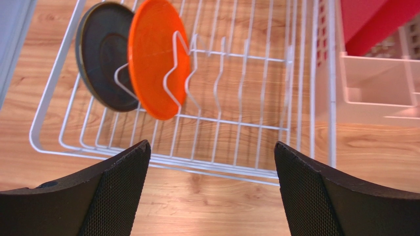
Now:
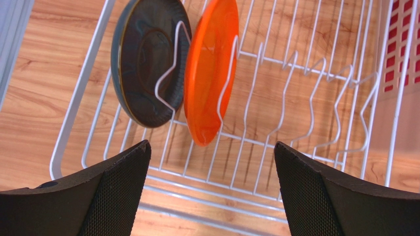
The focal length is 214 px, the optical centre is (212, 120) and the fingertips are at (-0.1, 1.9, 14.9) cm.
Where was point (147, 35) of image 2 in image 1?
[105, 39]
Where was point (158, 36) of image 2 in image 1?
[119, 40]
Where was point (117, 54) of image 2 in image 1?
[78, 53]
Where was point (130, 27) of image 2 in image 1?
[89, 33]
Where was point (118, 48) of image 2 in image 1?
[78, 48]
